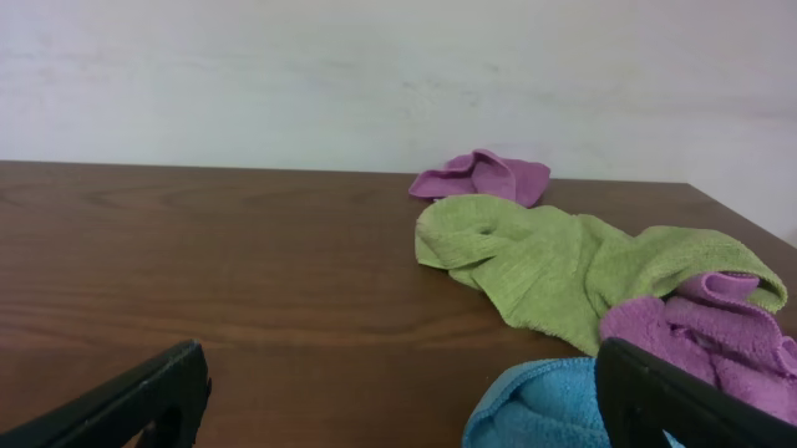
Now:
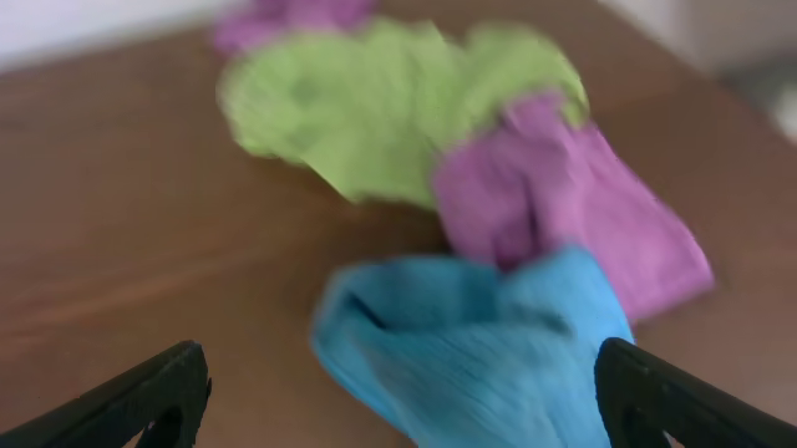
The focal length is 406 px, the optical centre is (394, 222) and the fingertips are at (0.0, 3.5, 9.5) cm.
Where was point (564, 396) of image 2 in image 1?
out of view
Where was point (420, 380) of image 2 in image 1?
out of view
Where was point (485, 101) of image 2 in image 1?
[665, 271]
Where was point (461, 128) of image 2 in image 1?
[640, 288]
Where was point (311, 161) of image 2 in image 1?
[483, 283]
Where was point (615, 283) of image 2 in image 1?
out of view
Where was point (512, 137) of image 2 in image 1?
[697, 303]
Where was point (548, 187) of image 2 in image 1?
[739, 365]
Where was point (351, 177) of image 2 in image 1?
[518, 306]
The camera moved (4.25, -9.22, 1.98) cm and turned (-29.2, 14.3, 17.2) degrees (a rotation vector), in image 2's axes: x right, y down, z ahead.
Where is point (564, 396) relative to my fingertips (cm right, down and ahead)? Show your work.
Same point in image 1: out of view, so can't triangulate
Depth by eye ≈ 20.8 cm
Right of the camera = (x - centre x) × depth / focal length = (564 - 394) × 20.8 / 406 = 8.7 cm
Down from the camera = (y - centre y) × depth / focal length = (396 - 222) × 20.8 / 406 = 8.9 cm
Offset = (right, down, depth) - fingertips = (8.7, 8.9, 20.8) - (0.0, 3.5, 9.5) = (8.7, 5.4, 11.3) cm
Between the fingers? no
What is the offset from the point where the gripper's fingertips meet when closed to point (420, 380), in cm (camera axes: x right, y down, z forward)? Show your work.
Same point in image 1: out of view, so can't triangulate
Depth by eye ≈ 19.8 cm
Right of the camera = (x - centre x) × depth / focal length = (420 - 394) × 19.8 / 406 = 1.3 cm
Down from the camera = (y - centre y) × depth / focal length = (380 - 222) × 19.8 / 406 = 7.7 cm
Offset = (right, down, depth) - fingertips = (1.3, 7.7, 19.8) - (0.0, 3.5, 9.5) = (1.3, 4.2, 10.3) cm
Between the fingers? no
